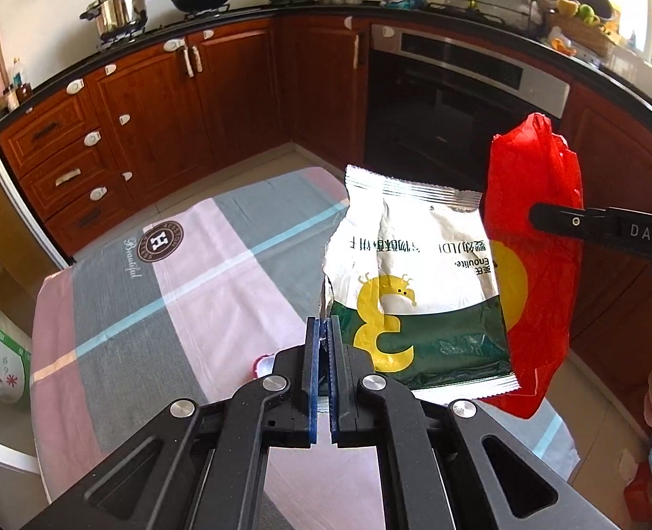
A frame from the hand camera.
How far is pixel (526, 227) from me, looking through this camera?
Roughly 165 millimetres.
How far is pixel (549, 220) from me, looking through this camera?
Roughly 145 millimetres.
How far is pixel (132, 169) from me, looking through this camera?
Roughly 945 millimetres.
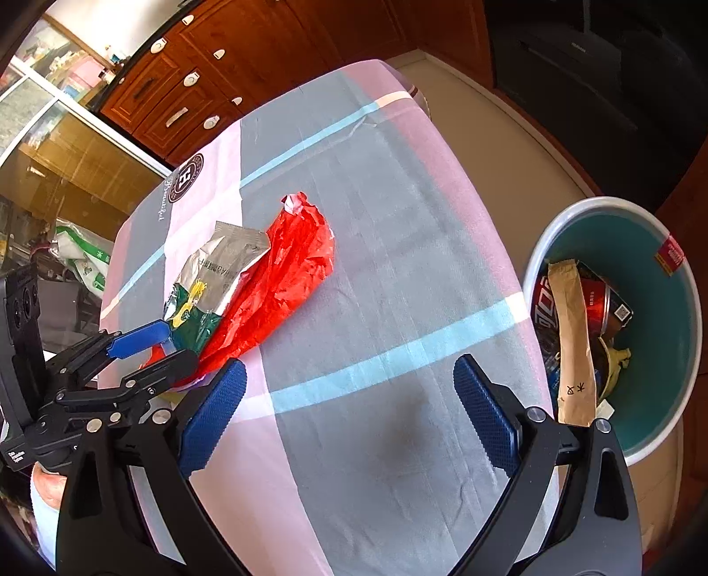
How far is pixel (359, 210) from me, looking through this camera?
Roughly 184 millimetres.
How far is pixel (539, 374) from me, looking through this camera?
Roughly 113 millimetres.
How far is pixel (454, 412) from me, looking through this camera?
Roughly 124 millimetres.
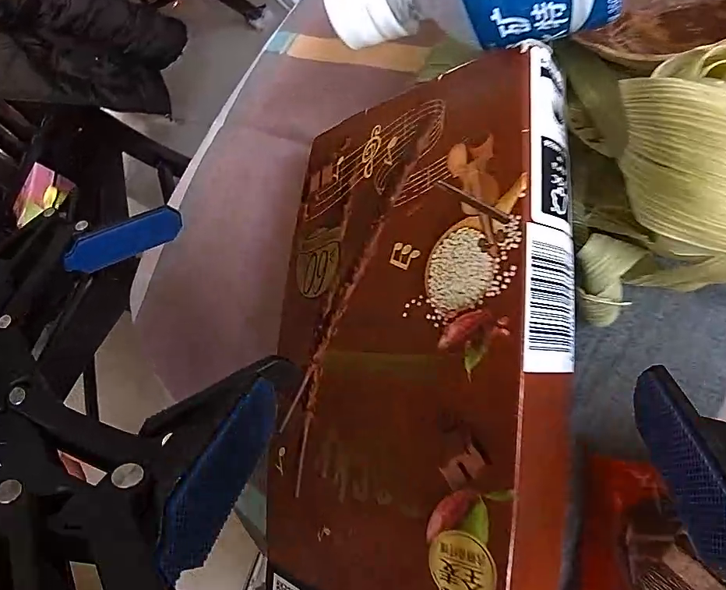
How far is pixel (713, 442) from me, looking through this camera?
Roughly 70 millimetres.
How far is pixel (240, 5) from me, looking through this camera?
Roughly 1132 millimetres.
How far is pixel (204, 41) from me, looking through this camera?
Roughly 1403 millimetres.
